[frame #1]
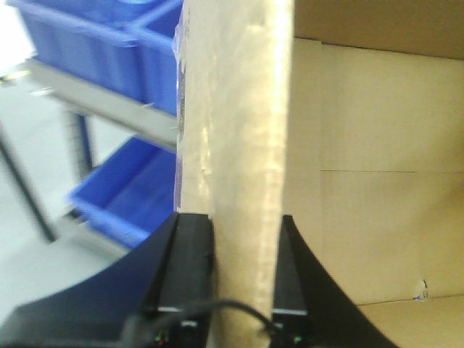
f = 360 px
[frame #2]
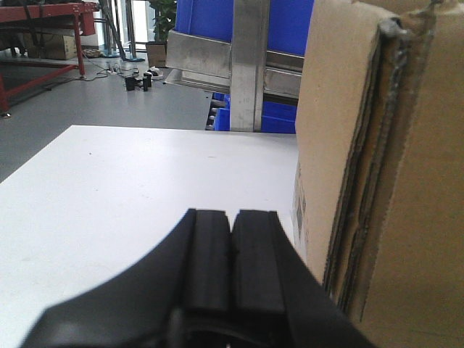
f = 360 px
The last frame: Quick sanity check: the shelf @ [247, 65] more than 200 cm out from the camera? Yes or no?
no

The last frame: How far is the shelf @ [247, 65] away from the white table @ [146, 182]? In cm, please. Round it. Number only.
30

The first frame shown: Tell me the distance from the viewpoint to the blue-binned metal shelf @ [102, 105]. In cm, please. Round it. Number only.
79

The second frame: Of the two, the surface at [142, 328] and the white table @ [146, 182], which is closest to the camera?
surface at [142, 328]

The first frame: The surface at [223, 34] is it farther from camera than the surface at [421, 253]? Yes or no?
no

